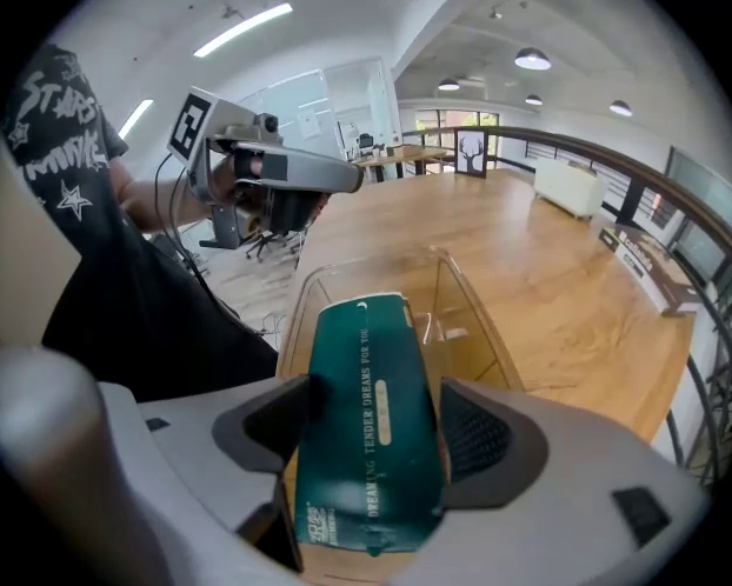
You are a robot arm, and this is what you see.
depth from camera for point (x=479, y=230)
About 33.3 centimeters

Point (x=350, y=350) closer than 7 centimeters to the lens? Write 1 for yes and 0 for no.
0

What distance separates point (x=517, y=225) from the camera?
About 32.1 centimeters

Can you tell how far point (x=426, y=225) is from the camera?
About 38.5 centimeters

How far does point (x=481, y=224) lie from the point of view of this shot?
About 34.7 centimeters

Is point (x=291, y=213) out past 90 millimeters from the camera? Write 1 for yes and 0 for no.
1

